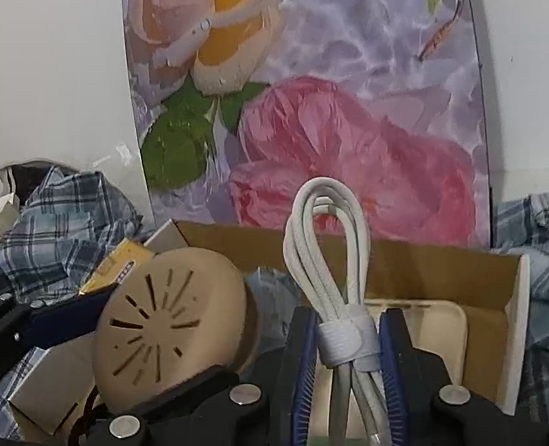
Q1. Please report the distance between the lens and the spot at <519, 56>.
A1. 240 millimeters

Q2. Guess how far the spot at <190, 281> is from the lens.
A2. 153 millimeters

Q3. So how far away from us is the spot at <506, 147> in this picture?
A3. 283 millimeters

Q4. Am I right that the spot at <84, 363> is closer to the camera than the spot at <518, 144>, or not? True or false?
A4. true

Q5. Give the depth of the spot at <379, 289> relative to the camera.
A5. 204 millimeters

